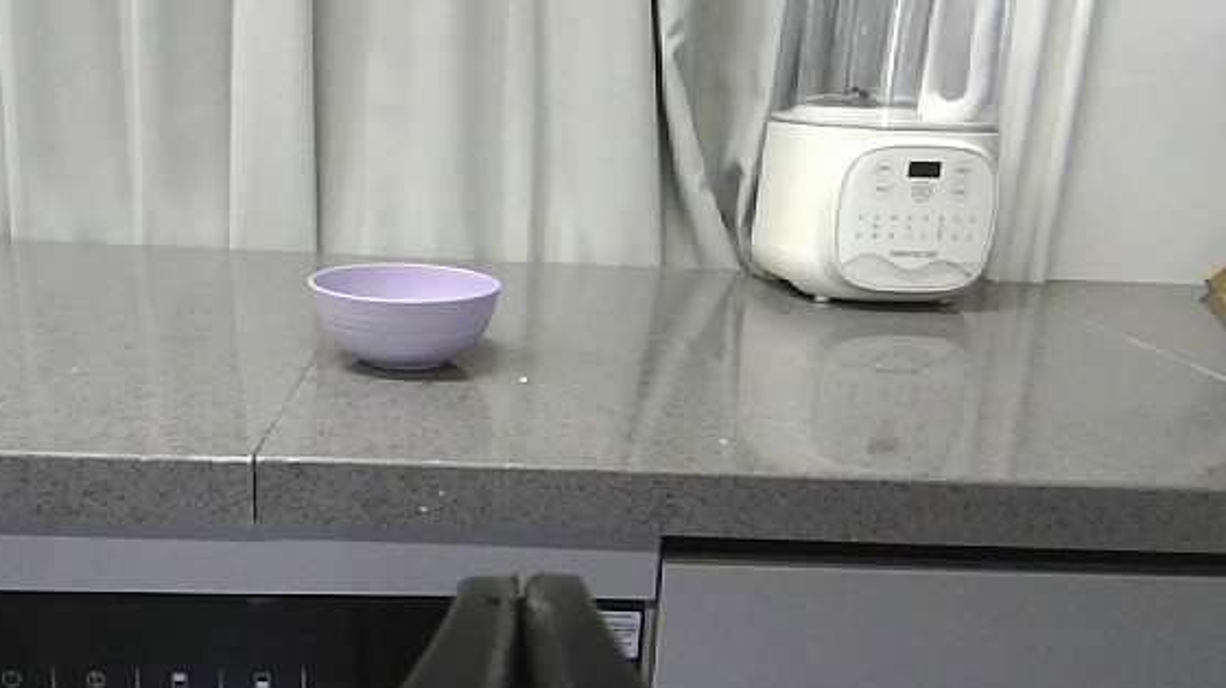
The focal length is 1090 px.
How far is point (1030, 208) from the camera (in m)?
1.20
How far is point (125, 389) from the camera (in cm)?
68.8
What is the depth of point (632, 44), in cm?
114.5
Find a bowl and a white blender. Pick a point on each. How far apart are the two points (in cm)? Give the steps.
Bowl: at (403, 315), depth ≈ 70.7 cm
White blender: at (879, 162), depth ≈ 97.6 cm
Gap across the image ≈ 42.4 cm
Depth gap = 97.6 − 70.7 = 26.9 cm
Distance = √(gap across the image² + depth gap²) = √(42.4² + 26.9²) = 50.2 cm
